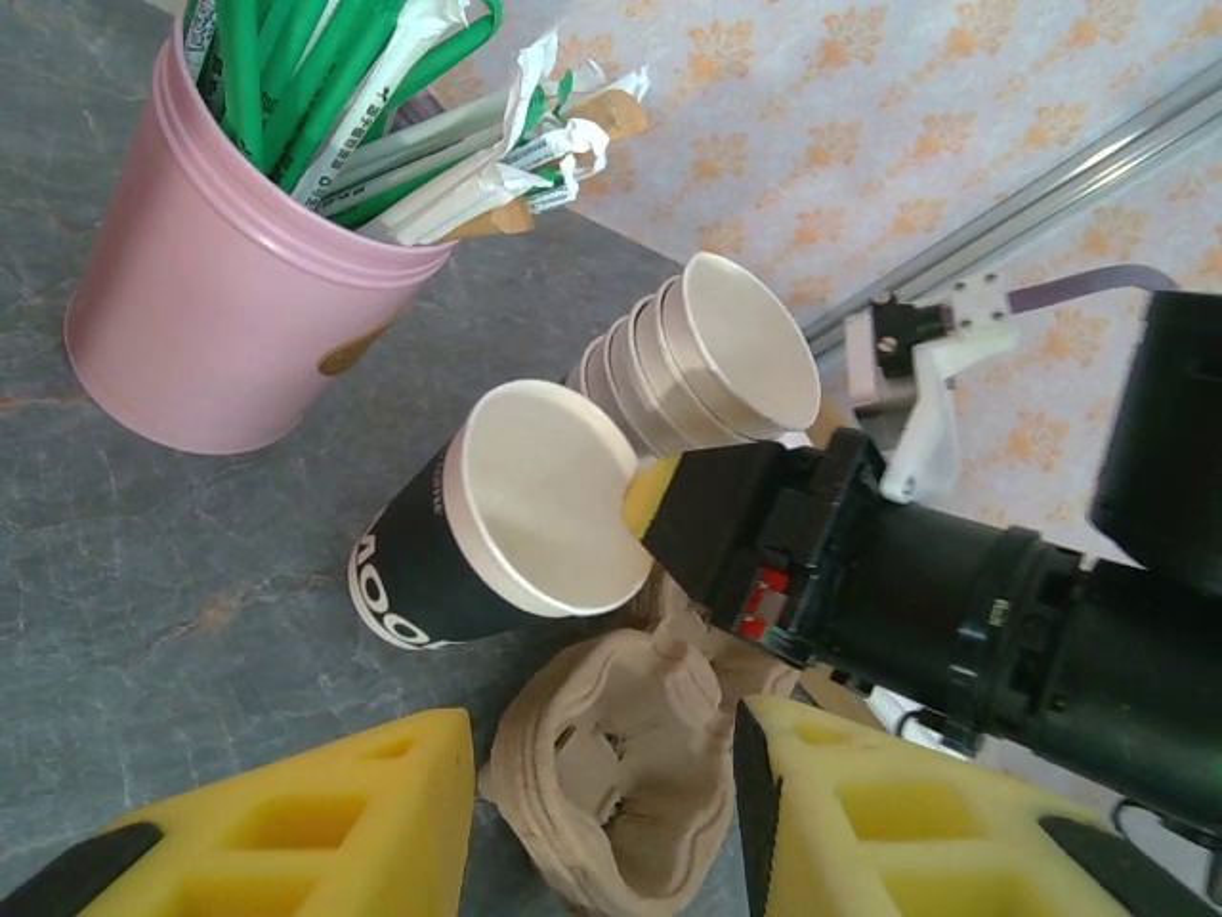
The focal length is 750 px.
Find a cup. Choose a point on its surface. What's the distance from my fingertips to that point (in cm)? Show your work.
Where the fingertips would meet: pixel (611, 738), depth ≈ 9.4 cm
Cup: pixel (485, 577), depth ≈ 24.8 cm
Ahead = object depth − fingertip depth = 24.8 − 9.4 = 15.4 cm
Right of the fingertips ≈ -3.9 cm
Down from the fingertips ≈ 0.4 cm
Straight-line distance = √(ahead² + right² + down²) = √(15.4² + (-3.9)² + 0.4²) = 15.9 cm
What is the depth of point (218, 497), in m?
0.32
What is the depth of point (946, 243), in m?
0.73
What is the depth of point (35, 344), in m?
0.30
